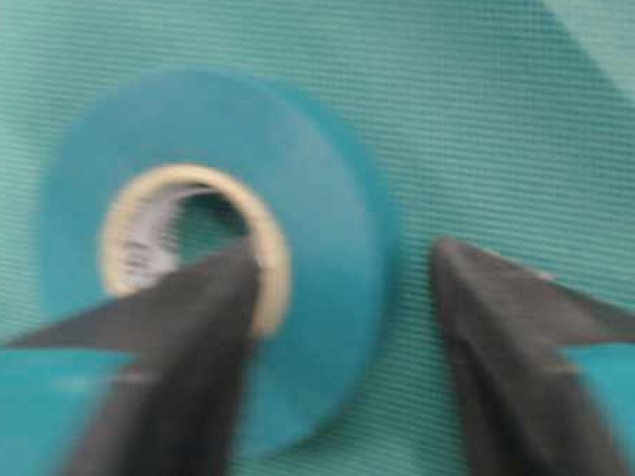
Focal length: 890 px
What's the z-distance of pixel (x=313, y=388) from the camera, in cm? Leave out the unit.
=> 14.6
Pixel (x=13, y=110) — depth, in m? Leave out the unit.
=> 0.189
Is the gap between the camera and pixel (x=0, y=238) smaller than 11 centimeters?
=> No.
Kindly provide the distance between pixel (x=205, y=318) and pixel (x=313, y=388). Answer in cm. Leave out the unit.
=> 3.6
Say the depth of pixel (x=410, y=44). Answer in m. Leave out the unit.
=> 0.157
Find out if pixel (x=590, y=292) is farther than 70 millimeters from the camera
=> Yes.
